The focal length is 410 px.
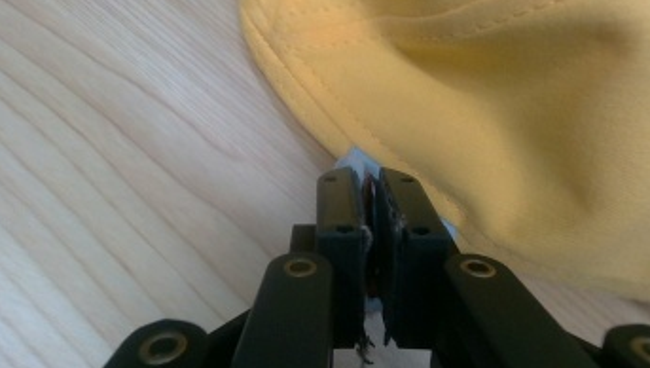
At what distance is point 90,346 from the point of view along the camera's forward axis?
101mm

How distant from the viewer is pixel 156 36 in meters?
0.137

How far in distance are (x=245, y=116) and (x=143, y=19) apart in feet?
0.160

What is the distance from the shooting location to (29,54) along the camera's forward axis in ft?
0.408

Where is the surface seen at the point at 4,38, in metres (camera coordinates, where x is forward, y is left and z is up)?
(0.124, 0.098, 0.044)

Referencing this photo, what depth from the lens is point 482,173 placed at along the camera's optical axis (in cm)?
13.0

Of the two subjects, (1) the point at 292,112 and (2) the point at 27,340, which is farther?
(1) the point at 292,112

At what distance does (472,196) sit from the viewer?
0.119 m

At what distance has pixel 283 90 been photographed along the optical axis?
139 mm

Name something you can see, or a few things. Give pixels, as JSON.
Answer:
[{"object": "yellow hat", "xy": [539, 101]}]

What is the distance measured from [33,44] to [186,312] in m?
0.095

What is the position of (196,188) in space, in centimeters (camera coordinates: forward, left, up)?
(12.2, 3.8, -0.1)

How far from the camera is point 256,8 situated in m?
0.141

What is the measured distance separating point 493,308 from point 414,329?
23 millimetres

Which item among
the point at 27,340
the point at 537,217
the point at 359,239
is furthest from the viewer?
the point at 537,217

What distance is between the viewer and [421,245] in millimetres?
76

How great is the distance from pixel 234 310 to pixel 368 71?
0.276 feet

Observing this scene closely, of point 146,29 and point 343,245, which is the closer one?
point 343,245
